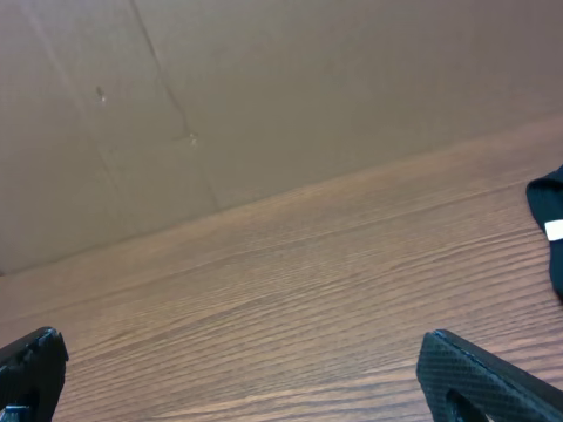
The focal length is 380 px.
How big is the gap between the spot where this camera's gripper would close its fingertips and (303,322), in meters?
0.277

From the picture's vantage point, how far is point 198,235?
58.9 cm

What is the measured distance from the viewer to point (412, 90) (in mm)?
575

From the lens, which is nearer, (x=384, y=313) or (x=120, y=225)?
(x=384, y=313)

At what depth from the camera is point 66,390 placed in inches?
14.23

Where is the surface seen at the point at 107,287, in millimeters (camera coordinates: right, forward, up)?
(-250, 523, -110)

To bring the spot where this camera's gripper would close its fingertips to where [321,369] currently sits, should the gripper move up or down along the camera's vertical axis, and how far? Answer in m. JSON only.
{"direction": "down", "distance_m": 0.093}

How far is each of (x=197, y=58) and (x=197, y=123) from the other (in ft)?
0.311

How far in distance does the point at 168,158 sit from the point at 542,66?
56.1 cm

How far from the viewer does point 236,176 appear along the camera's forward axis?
61.7 centimetres

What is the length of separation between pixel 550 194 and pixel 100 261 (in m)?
0.616

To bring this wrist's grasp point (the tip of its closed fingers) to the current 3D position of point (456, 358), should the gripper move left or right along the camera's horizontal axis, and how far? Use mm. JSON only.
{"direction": "right", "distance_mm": 47}

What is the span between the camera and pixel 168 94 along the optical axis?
551mm

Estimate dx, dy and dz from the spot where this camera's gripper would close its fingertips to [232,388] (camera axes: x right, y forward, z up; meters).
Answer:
(-0.031, 0.221, -0.114)

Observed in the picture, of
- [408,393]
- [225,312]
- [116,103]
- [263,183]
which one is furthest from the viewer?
[263,183]

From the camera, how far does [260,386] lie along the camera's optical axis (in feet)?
1.017

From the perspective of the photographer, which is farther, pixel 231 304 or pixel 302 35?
pixel 302 35

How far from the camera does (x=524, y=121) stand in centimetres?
60.6

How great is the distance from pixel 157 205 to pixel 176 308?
0.816 ft

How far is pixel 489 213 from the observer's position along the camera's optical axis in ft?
1.412

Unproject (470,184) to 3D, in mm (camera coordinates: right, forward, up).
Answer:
(231, 494, 33)

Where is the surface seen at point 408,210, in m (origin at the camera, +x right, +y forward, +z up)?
(0.153, 0.482, 0.001)

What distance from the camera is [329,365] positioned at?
1.025ft

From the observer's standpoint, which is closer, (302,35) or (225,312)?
(225,312)

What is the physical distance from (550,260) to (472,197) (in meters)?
0.137

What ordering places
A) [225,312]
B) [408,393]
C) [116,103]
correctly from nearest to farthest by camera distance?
[408,393]
[225,312]
[116,103]

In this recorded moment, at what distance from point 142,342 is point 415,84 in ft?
1.652
